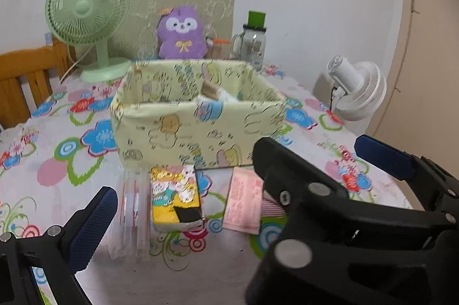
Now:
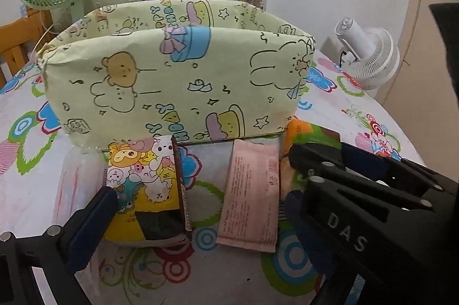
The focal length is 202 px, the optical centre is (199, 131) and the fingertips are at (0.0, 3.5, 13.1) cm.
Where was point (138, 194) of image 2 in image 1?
[174, 197]
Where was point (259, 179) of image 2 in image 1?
[249, 191]
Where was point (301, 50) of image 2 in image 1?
[276, 111]
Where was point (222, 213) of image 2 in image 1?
[225, 210]
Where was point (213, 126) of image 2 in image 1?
[221, 157]
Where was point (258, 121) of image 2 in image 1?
[250, 154]
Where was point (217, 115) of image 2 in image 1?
[224, 151]
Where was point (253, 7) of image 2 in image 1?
[251, 68]
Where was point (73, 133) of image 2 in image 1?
[128, 159]
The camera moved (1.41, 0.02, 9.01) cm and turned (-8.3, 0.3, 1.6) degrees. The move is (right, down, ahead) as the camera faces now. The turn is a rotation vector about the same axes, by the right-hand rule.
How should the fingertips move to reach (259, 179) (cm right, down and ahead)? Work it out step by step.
In image 1: (249, 191)
Lens distortion: too large to triangulate
Depth ≈ 13.8 cm
Right of the camera ≈ 4.3 cm
Down from the camera ≈ 3.5 cm
Offset = (right, down, depth) - fingertips = (4.3, 3.5, 13.8) - (0.0, 3.5, 13.1) = (4.3, 0.0, 0.7) cm
If I closed now, would that point be between the fingertips? maybe
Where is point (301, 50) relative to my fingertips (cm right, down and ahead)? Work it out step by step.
In image 1: (276, 111)
Lens distortion: too large to triangulate
Depth ≈ 11.7 cm
Right of the camera ≈ 6.9 cm
Down from the camera ≈ -5.5 cm
Offset = (right, down, depth) - fingertips = (6.9, -5.5, 11.7) - (0.0, 3.5, 13.1) = (6.9, -9.0, -1.4) cm
If I closed now, would that point be between the fingertips? no
